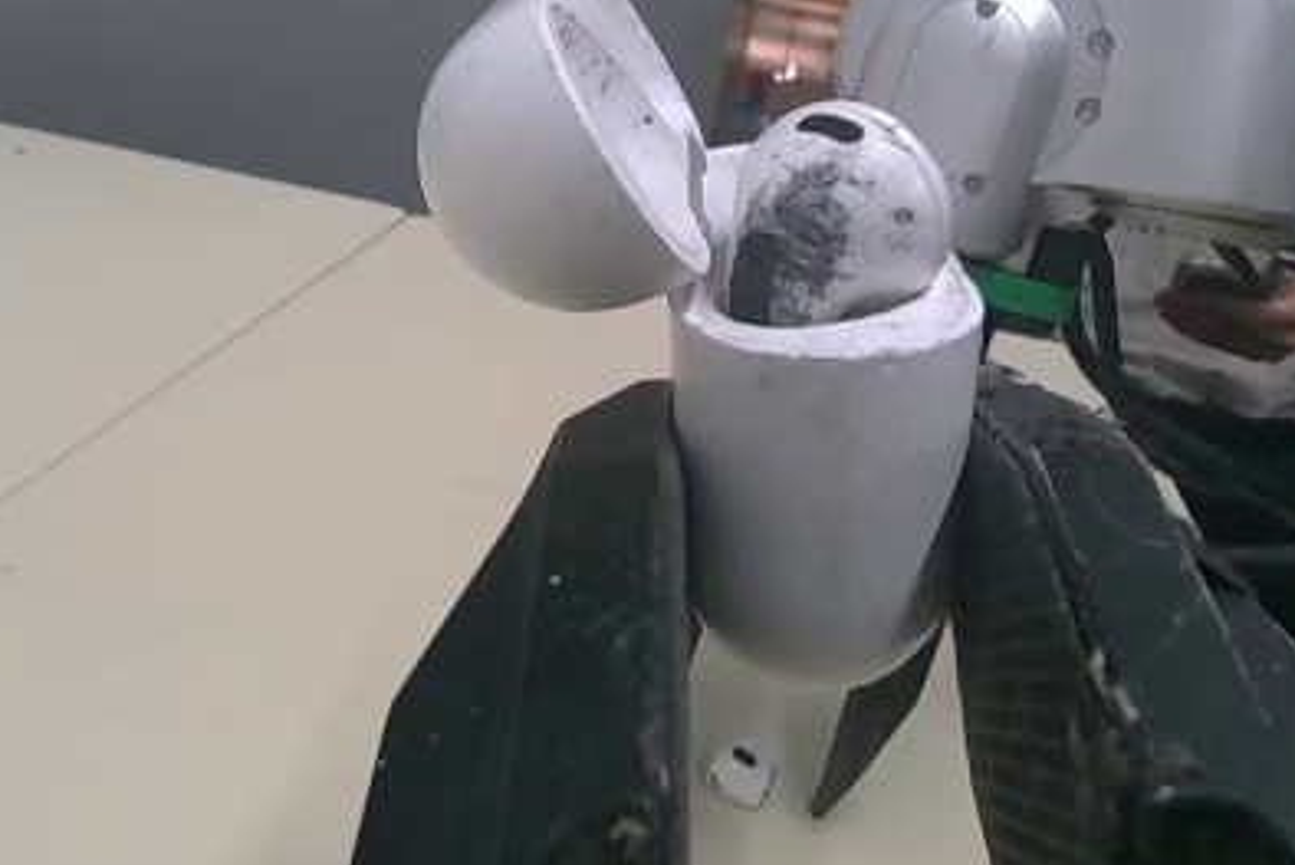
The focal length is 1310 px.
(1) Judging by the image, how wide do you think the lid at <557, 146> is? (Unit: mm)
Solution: 18 mm.
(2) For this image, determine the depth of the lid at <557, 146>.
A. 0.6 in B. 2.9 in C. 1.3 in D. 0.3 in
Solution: B.
